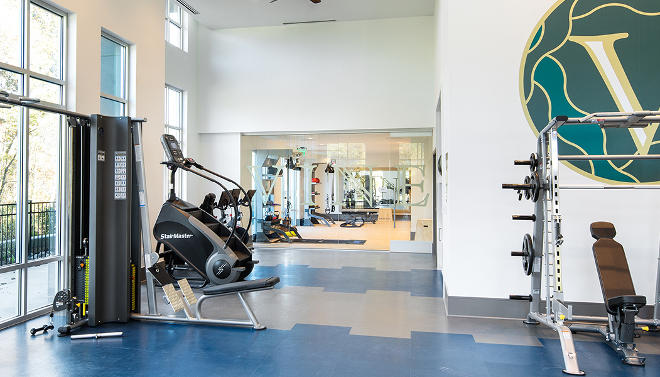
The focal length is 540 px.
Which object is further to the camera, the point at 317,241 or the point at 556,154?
the point at 317,241

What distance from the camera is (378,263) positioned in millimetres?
8999

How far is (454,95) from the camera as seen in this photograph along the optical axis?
5.56m

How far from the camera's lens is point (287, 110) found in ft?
34.3

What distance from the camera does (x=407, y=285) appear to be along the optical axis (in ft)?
23.3

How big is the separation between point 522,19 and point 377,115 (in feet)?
15.7

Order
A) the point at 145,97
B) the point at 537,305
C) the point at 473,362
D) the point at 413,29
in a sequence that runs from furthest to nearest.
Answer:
1. the point at 413,29
2. the point at 145,97
3. the point at 537,305
4. the point at 473,362

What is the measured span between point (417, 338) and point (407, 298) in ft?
5.51

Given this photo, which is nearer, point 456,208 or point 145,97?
point 456,208

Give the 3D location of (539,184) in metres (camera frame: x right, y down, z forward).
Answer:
(1.73, -0.04, 4.68)

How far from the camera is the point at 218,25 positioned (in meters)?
10.4

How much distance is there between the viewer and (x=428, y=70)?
10.0m

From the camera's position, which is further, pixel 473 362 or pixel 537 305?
pixel 537 305

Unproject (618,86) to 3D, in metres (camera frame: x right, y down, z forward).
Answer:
(2.77, -0.99, 5.48)

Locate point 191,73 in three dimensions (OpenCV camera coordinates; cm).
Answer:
(-274, -225, 1028)

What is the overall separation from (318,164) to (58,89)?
623cm

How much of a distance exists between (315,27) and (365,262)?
4.62 m

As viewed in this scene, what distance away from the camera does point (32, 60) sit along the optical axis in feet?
16.7

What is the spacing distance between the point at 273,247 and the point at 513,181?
6.10m

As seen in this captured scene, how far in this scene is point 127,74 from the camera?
7.06 metres

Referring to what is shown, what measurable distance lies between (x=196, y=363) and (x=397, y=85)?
7371 mm

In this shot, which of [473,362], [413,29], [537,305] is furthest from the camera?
[413,29]

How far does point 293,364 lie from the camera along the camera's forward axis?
3901 mm
